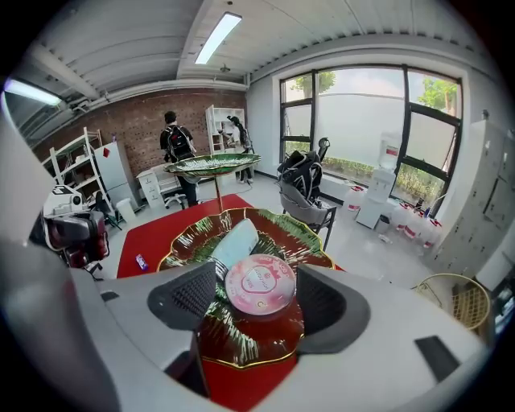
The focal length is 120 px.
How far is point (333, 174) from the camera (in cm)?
227.0
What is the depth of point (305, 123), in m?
2.33
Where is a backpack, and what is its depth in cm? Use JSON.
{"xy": [301, 170], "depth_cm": 67.2}
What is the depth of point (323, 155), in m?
1.84
